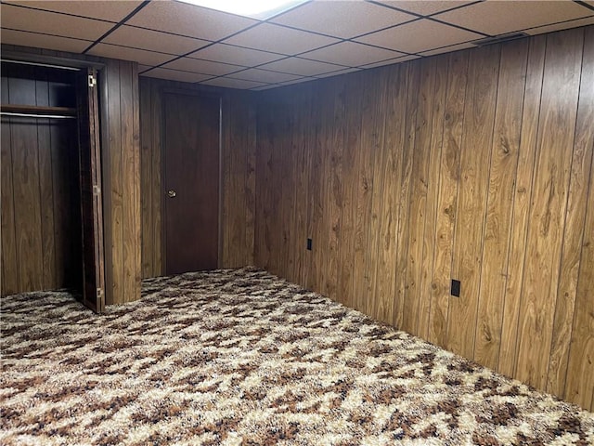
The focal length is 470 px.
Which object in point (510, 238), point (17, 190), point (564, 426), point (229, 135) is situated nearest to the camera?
point (564, 426)

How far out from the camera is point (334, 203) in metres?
4.38

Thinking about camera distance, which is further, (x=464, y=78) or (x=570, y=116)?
(x=464, y=78)

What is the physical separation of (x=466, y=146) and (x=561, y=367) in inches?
58.5

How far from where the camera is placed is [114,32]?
116 inches

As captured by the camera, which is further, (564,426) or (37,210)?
(37,210)

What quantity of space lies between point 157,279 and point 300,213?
1697 millimetres

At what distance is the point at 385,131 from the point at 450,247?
43.1 inches

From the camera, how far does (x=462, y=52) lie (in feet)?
10.3

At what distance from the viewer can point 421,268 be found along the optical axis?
3.55 m

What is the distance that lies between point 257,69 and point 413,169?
1589mm

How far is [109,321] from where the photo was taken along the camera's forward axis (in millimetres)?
3701

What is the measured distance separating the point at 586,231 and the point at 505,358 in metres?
0.96

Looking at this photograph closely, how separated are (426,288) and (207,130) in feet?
10.1

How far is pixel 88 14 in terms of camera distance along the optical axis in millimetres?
2566

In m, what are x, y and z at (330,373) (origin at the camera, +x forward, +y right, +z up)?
(2.96, 0.22, -0.95)

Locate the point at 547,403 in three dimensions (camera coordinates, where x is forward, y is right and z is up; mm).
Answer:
(2648, 1420, -1025)

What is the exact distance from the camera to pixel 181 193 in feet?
17.0

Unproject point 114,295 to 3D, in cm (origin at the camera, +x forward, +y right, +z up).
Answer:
(408, -159, -64)

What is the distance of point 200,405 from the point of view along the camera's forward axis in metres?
2.53

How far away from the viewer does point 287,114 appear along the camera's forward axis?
4.98 m

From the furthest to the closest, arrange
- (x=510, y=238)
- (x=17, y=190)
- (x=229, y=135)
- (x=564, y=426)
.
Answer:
(x=229, y=135), (x=17, y=190), (x=510, y=238), (x=564, y=426)

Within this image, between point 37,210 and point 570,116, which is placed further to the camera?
point 37,210
